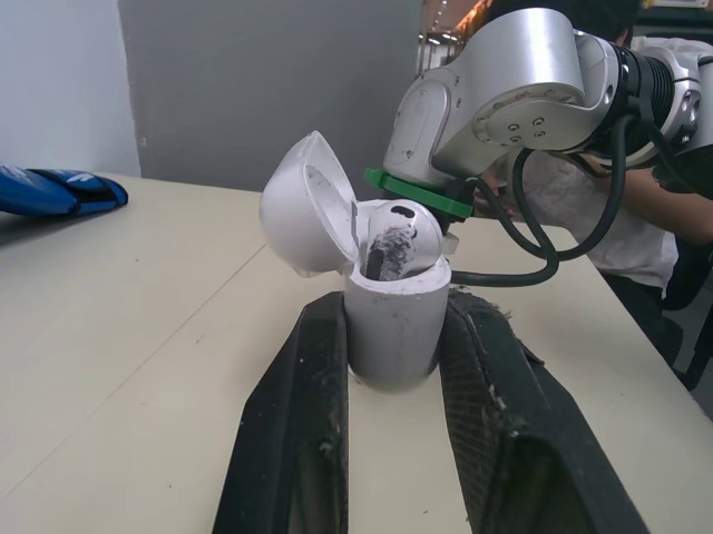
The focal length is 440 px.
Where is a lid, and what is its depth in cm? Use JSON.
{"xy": [308, 205], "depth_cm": 7.4}
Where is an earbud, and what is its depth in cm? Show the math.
Location: (404, 244)
Opposite edges: (368, 240), (441, 240)
Size in the image = 441 − 368 = 73 px
Physical size ≈ 1.4 cm
Depth = focal length × physical size / size in the image = 440 × 1.4 / 73 = 8.4 cm
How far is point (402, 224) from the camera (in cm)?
8.2
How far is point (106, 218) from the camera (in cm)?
55.9
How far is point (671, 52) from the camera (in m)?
0.243
